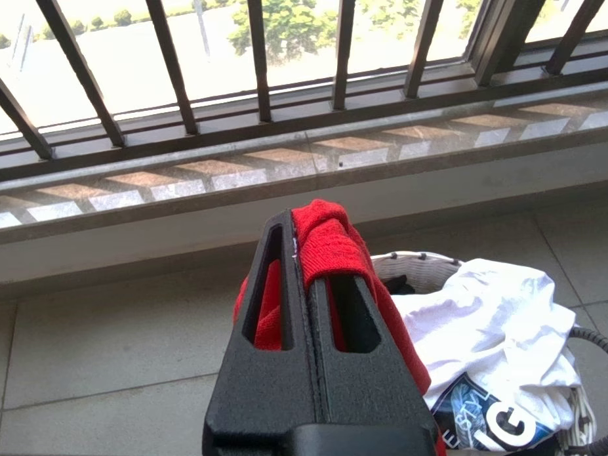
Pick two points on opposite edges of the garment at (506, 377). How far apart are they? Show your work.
Physical size ≈ 22.1 cm
Endpoints: (469, 261), (528, 446)
Apparent size = √((528 - 469)² + (446 - 261)²) = 194 px
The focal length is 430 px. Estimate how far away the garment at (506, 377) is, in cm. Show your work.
Distance from the camera = focal length × physical size / apparent size = 430 × 22.1 / 194 = 49.0 cm
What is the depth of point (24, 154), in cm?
75.1
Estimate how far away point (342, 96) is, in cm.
72.2
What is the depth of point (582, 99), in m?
0.798
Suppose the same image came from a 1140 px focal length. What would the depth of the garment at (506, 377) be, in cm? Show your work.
Distance from the camera = focal length × physical size / apparent size = 1140 × 22.1 / 194 = 129.9 cm
